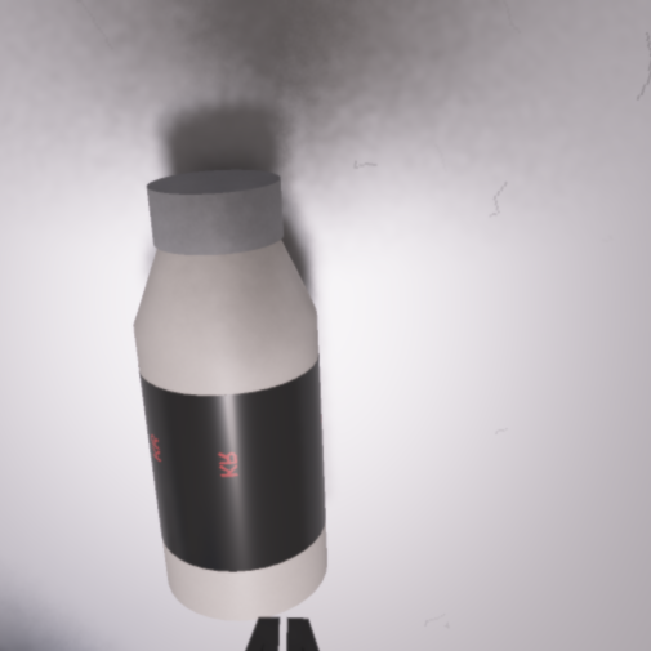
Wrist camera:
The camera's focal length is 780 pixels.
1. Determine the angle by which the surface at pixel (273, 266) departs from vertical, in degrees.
approx. 33°
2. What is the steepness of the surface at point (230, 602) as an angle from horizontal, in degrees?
approx. 9°
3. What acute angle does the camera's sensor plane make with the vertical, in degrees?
approx. 69°
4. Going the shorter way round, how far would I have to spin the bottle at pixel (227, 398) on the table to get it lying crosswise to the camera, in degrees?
approx. 88°
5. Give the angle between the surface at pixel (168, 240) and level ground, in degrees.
approx. 43°
